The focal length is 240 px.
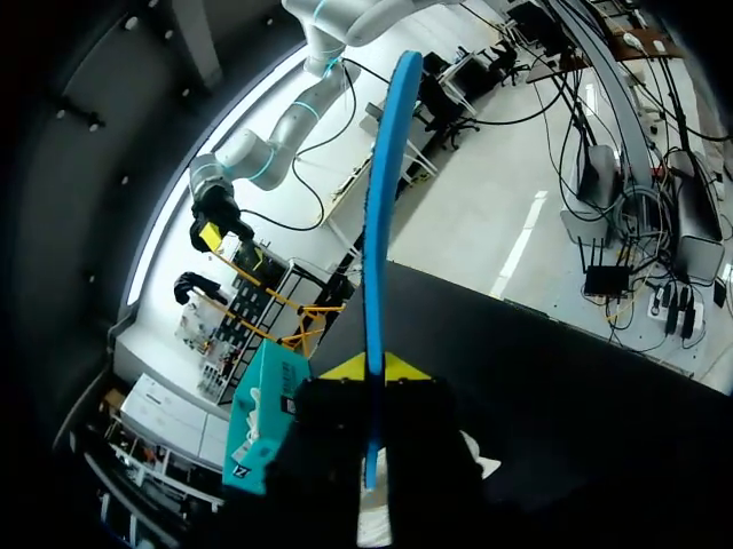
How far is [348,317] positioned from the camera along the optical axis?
67.7 cm

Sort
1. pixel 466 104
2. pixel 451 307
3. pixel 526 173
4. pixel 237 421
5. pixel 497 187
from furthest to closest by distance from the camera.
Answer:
pixel 466 104 > pixel 497 187 > pixel 526 173 > pixel 237 421 > pixel 451 307

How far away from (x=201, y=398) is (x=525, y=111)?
5.37 metres

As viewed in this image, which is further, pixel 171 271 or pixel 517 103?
pixel 171 271

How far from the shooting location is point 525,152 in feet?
5.14

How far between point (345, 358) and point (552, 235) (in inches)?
47.01

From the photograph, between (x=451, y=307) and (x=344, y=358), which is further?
(x=344, y=358)

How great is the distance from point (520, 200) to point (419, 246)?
3.360 ft

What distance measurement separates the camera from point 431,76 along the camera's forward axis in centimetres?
221.3

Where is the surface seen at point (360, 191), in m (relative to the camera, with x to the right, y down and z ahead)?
(-0.150, -1.046, 3.118)

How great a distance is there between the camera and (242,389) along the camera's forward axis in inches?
25.98

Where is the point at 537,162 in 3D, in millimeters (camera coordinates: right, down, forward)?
(1265, -813, 1384)

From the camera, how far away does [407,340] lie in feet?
1.39

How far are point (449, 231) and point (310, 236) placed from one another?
5.991 feet

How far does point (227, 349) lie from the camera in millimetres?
2813

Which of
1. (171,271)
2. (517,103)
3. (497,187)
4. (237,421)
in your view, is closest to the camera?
(237,421)

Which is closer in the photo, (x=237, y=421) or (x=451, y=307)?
(x=451, y=307)

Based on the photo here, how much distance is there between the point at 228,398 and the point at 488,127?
500.8cm

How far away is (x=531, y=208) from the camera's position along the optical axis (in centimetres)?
125.5

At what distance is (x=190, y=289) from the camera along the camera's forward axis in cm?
200.7

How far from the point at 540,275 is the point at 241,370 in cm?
361.3

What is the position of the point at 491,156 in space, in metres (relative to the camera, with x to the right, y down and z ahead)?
(1.185, -1.118, 1.975)

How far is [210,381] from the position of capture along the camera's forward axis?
259.3 centimetres
